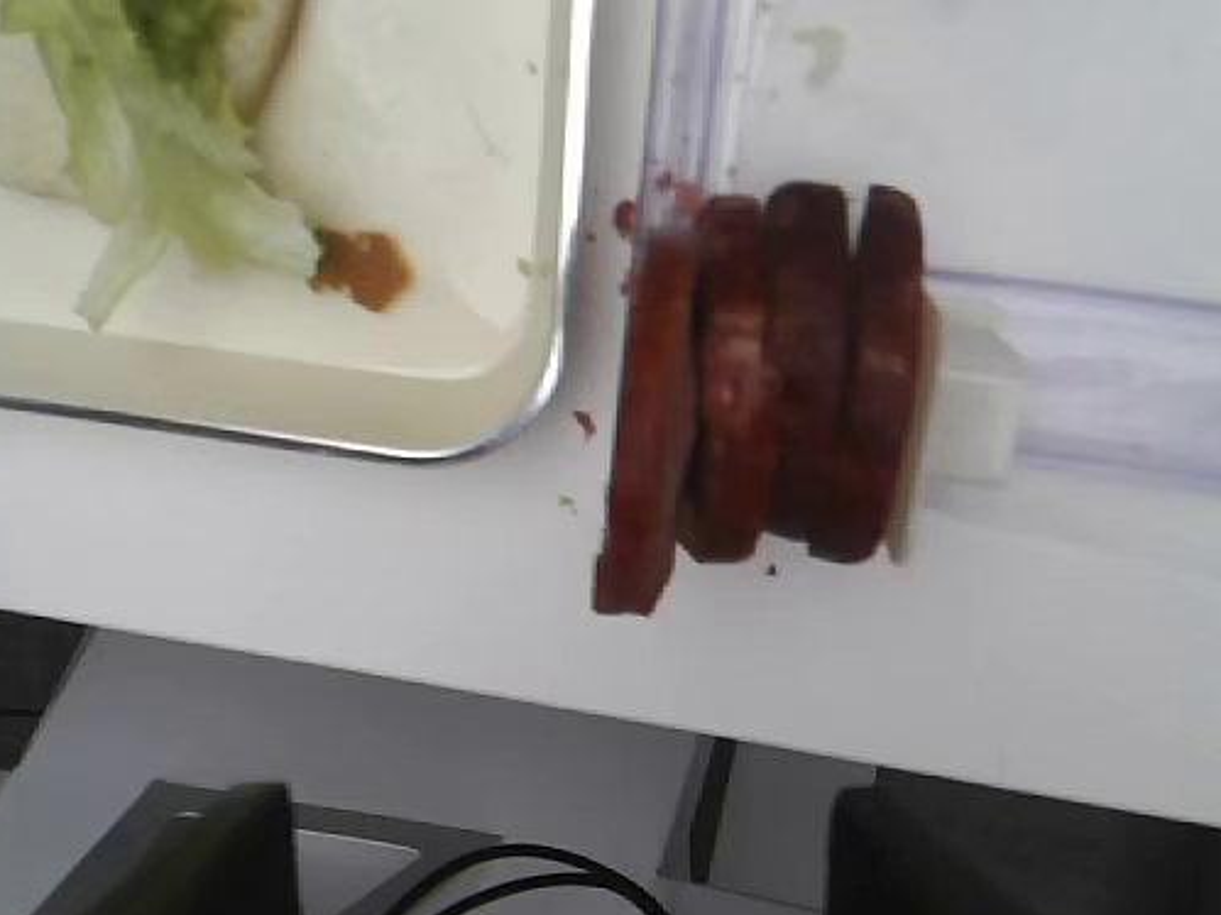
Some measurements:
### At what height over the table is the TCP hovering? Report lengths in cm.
Approximately 13.7 cm.

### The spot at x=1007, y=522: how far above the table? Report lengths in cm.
Approximately 0.0 cm.

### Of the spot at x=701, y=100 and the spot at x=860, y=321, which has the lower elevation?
The spot at x=701, y=100.

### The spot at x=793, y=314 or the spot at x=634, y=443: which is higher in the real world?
The spot at x=634, y=443.

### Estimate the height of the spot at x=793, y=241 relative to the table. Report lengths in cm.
Approximately 4.7 cm.

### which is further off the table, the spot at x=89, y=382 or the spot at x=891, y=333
The spot at x=891, y=333.

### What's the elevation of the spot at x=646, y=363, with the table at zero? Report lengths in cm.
Approximately 7.2 cm.

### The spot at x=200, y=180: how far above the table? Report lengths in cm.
Approximately 3.0 cm.

